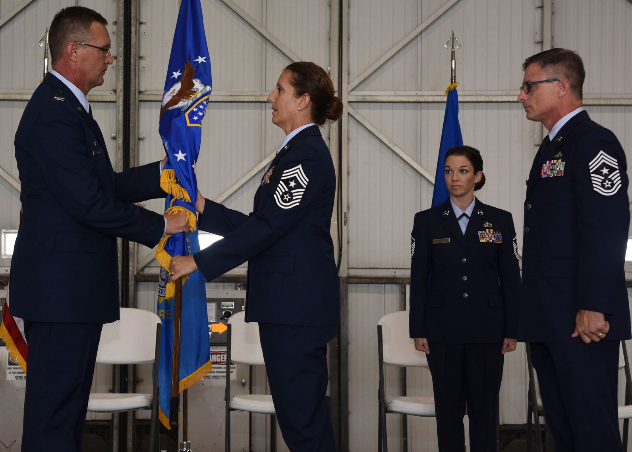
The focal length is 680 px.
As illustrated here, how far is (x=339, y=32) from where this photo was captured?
222 inches

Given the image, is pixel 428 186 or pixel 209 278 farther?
pixel 428 186

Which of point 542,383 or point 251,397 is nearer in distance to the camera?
point 542,383

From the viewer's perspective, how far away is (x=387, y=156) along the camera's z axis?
569 cm

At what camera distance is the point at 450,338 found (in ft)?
11.0

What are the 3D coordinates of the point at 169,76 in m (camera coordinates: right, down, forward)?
(-0.85, -0.87, 3.92)

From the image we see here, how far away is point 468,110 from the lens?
5.70 metres

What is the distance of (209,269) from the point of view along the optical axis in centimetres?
250

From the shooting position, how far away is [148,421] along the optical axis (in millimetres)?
5494

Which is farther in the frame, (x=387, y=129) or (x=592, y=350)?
(x=387, y=129)

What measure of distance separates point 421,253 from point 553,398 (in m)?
1.33

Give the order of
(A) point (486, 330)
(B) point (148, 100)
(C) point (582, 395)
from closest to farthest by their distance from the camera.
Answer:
(C) point (582, 395) → (A) point (486, 330) → (B) point (148, 100)

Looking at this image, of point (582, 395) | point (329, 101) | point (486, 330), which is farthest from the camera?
point (486, 330)

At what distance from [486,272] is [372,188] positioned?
2315mm

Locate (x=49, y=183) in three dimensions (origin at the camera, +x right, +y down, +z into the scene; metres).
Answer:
(-0.91, -0.15, 2.31)

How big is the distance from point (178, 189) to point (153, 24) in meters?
3.03

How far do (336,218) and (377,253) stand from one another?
1.50ft

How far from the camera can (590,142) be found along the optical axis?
2292 mm

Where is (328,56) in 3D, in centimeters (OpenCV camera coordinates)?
(11, -143, 569)

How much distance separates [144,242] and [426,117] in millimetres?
3603

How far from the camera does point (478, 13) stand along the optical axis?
18.7ft

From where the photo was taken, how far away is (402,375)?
556 cm

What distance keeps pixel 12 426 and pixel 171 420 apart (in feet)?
6.03
